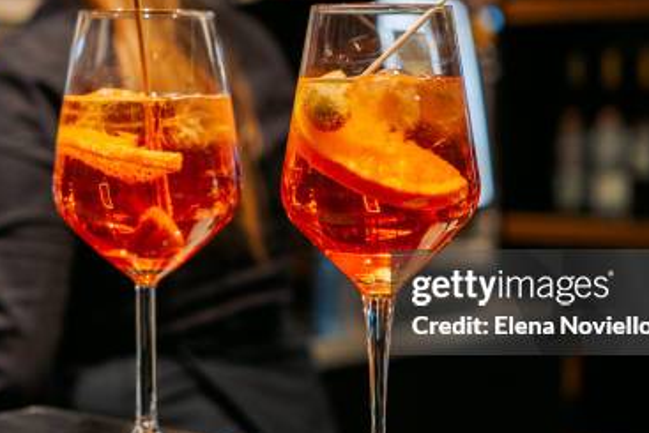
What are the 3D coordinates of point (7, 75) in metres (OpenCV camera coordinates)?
(-0.34, -0.15, 1.74)

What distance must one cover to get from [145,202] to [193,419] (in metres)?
0.85

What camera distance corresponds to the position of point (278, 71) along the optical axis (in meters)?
2.04

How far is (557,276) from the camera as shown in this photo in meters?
0.99

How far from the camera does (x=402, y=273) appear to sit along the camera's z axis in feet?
3.13

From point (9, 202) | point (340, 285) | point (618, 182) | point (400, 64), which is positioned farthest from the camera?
point (618, 182)

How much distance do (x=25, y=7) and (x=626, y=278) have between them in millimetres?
2949

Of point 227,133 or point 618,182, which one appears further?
point 618,182

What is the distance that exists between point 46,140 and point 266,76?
372mm

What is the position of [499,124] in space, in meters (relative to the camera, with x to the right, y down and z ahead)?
(0.51, -0.27, 4.81)

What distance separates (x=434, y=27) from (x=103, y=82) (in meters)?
0.24

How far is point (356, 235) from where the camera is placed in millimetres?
934

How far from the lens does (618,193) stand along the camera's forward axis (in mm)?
4437

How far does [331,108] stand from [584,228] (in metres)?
3.57

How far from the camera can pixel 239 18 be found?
2031mm

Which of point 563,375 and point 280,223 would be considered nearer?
point 280,223

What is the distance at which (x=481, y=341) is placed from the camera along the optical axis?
989 mm

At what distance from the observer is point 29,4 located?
3767 millimetres

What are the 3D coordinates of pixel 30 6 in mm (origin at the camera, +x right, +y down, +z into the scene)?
(-682, -489, 3779)

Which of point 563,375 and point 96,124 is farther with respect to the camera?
point 563,375

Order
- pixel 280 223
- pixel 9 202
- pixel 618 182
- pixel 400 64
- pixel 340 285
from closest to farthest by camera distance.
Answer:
pixel 400 64
pixel 9 202
pixel 280 223
pixel 340 285
pixel 618 182

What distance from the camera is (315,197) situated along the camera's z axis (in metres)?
0.94
